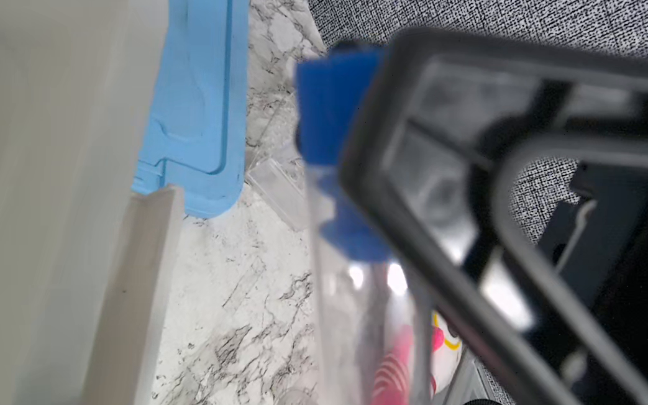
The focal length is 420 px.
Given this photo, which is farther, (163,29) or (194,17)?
(194,17)

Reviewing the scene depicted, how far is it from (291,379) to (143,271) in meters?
0.261

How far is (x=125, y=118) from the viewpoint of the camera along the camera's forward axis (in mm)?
117

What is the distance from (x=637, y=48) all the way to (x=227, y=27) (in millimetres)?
433

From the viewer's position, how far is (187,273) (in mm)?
311

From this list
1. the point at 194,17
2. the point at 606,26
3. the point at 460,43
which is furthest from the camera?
the point at 606,26

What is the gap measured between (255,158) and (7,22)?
248 millimetres

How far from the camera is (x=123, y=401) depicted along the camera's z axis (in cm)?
11.3

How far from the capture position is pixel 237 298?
0.338 meters

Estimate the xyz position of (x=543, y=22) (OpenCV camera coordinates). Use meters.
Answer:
(0.258, -0.196, 0.486)

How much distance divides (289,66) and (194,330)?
0.296 m

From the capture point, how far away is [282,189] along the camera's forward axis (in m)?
0.411

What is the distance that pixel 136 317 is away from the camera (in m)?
0.122

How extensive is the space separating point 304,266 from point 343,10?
0.371 meters

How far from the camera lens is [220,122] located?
1.184 ft

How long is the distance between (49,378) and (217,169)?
10.36 inches

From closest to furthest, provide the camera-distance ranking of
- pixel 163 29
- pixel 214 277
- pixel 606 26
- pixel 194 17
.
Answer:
1. pixel 163 29
2. pixel 214 277
3. pixel 194 17
4. pixel 606 26

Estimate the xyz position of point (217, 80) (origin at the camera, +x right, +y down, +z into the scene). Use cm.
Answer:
(-9.1, -9.7, 37.2)

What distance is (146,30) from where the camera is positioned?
131 mm

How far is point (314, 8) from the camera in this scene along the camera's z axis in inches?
24.71

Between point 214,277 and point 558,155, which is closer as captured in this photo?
point 558,155

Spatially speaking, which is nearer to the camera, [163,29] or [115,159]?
[115,159]

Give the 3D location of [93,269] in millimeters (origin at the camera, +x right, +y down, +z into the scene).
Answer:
(-54, 15, 100)
